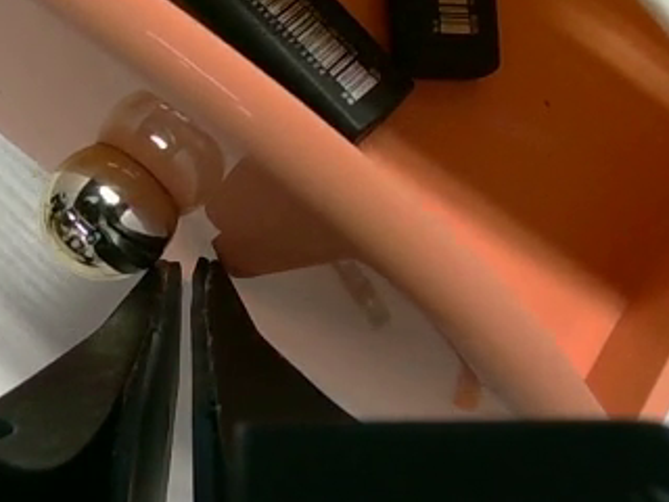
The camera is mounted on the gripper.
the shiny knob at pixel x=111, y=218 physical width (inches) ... 0.9
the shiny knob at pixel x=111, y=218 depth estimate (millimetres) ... 132
